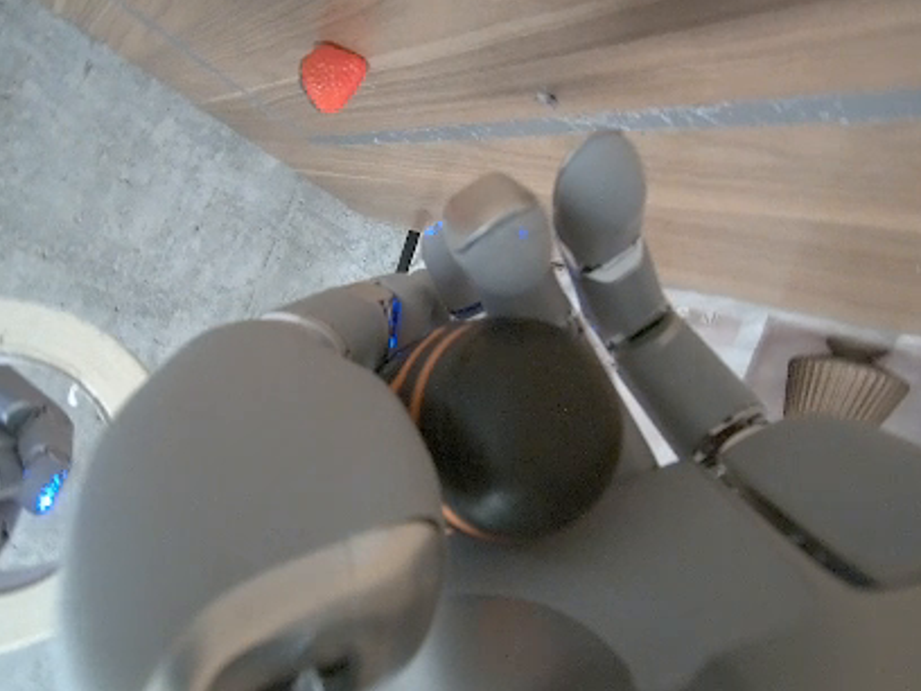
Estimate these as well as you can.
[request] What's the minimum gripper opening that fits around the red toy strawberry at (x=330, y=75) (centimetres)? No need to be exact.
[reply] 4
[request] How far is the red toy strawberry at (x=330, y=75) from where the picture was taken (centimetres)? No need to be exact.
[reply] 36
